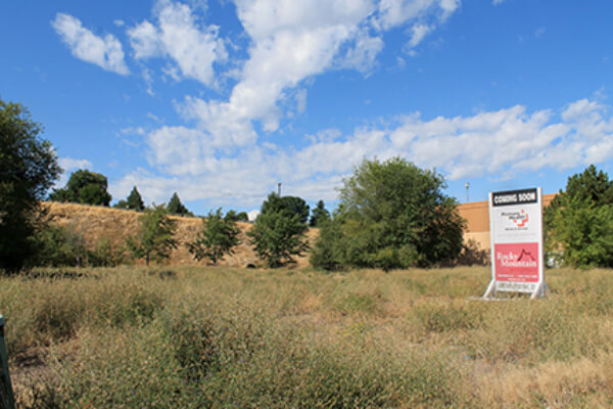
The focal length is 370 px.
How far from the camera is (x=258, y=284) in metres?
14.9

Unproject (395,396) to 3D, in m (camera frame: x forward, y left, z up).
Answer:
(3.37, -0.82, -1.76)

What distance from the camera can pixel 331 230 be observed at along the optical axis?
37.6 metres

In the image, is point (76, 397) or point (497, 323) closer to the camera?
point (76, 397)

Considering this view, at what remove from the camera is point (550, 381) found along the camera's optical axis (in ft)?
13.0

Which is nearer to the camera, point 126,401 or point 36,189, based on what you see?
point 126,401

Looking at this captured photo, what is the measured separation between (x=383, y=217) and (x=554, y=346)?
26.9 m

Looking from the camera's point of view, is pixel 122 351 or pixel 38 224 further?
pixel 38 224

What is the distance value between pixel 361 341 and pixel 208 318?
1.86 meters

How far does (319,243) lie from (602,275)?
2570 centimetres

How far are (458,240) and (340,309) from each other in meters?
29.9

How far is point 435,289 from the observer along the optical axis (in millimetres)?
13164

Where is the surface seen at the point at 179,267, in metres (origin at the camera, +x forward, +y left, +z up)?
(31.81, 11.03, -5.45)

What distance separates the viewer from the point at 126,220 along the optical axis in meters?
53.0

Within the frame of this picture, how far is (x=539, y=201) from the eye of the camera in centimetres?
1136

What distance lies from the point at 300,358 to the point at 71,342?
380 centimetres

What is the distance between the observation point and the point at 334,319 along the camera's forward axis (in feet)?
27.1

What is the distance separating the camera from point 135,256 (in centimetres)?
3662

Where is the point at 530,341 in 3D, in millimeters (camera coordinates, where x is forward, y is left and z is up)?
(5902, -3607, -2194)

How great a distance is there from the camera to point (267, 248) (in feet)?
149

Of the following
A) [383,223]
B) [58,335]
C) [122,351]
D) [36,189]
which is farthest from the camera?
[383,223]

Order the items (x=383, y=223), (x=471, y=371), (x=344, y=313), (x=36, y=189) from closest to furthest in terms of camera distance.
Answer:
1. (x=471, y=371)
2. (x=344, y=313)
3. (x=36, y=189)
4. (x=383, y=223)

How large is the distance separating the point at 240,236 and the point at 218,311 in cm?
5365
